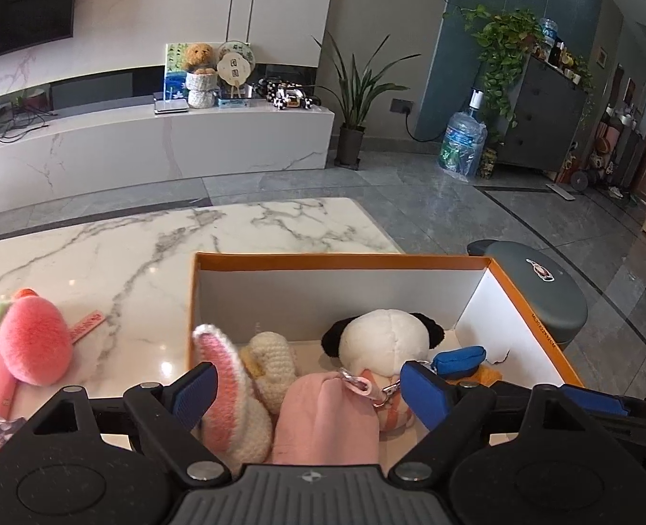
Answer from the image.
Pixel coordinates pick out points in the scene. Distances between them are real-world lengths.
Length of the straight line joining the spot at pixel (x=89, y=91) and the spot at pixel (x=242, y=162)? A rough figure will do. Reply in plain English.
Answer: Measured point to point, the spot at pixel (x=89, y=91) and the spot at pixel (x=242, y=162) are 3 feet apart.
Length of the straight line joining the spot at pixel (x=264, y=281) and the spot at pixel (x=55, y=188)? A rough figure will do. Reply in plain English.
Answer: Measured point to point, the spot at pixel (x=264, y=281) and the spot at pixel (x=55, y=188) are 5 feet apart.
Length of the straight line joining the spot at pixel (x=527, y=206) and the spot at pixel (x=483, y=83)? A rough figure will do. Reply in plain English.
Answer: Measured point to point, the spot at pixel (x=527, y=206) and the spot at pixel (x=483, y=83) are 3 feet apart.
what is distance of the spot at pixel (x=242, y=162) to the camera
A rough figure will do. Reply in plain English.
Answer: The spot at pixel (x=242, y=162) lies at roughly 5 feet from the camera.
